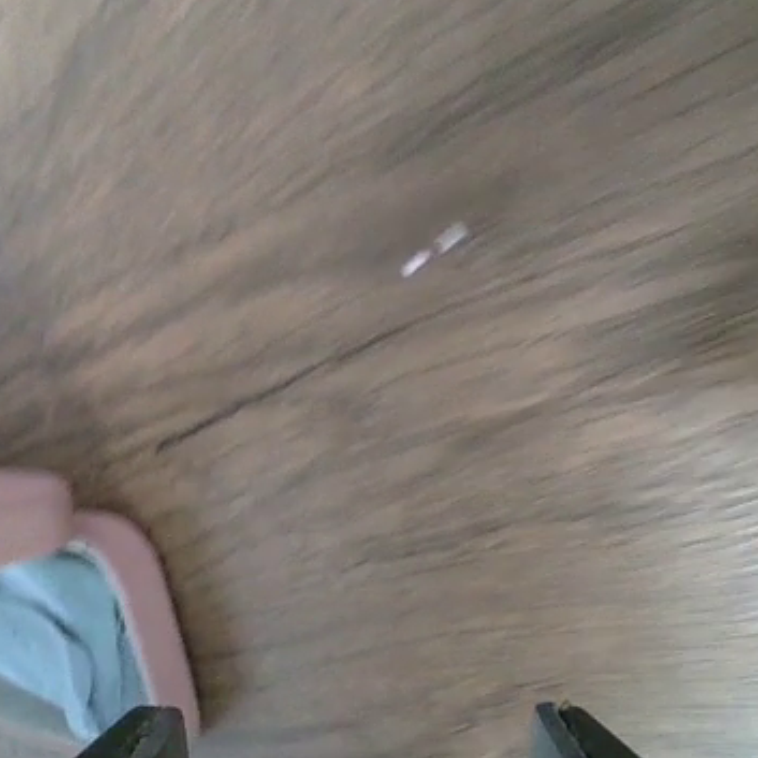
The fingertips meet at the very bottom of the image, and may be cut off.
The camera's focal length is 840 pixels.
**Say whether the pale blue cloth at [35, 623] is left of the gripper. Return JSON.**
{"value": true}

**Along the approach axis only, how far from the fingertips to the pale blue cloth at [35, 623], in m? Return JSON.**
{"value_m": 0.109}

